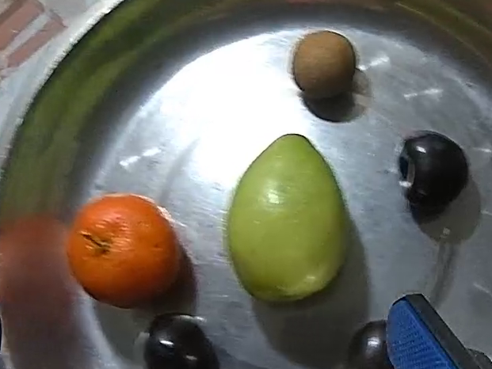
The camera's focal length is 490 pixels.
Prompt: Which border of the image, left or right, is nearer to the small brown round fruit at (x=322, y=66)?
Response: Right.

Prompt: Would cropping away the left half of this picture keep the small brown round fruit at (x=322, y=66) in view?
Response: Yes.

